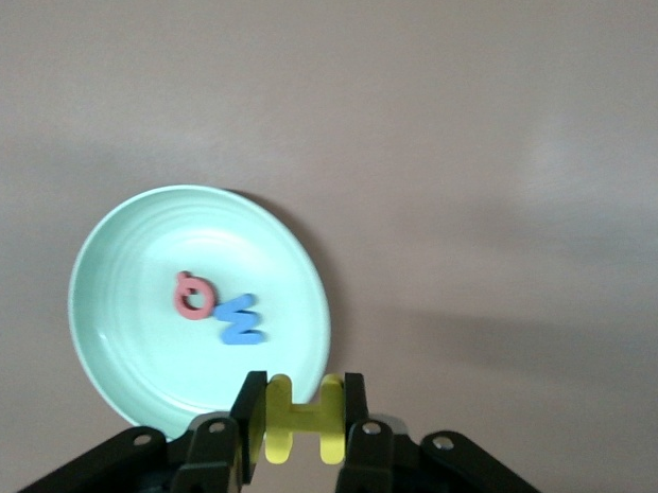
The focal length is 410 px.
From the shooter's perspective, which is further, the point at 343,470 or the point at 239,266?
the point at 239,266

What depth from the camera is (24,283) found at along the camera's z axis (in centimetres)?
34.4

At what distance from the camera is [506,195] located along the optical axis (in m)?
0.28

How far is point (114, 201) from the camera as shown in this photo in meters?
0.32

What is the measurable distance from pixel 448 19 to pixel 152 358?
0.33 m

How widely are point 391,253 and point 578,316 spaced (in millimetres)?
138

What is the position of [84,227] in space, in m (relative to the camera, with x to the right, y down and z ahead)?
(-0.197, -0.015, 0.330)

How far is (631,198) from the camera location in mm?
270

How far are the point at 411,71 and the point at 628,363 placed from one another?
0.25 m

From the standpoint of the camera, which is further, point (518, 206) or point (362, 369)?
point (362, 369)

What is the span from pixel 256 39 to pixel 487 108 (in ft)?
0.55

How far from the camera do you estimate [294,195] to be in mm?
301

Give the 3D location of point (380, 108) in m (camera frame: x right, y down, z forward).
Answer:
(0.036, -0.095, 0.286)

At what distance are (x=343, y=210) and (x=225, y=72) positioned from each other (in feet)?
0.43

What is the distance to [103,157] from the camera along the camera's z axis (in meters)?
0.32

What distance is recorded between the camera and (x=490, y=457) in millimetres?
104

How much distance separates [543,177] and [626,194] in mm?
54

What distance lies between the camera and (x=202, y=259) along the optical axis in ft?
1.02

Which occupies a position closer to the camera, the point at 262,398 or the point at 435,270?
the point at 262,398

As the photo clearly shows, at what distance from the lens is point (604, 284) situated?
27.9cm

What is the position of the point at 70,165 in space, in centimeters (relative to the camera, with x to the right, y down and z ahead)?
(-20.5, -6.4, 32.5)

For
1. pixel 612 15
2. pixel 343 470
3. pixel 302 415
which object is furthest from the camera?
pixel 612 15

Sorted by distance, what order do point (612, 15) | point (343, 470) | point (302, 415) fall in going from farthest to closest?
1. point (612, 15)
2. point (302, 415)
3. point (343, 470)
